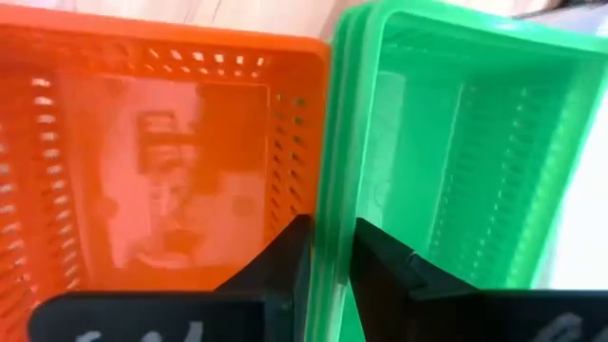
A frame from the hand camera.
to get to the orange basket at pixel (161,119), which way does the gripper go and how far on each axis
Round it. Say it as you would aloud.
Left by nine centimetres, then up by two centimetres, then forward by eight centimetres.

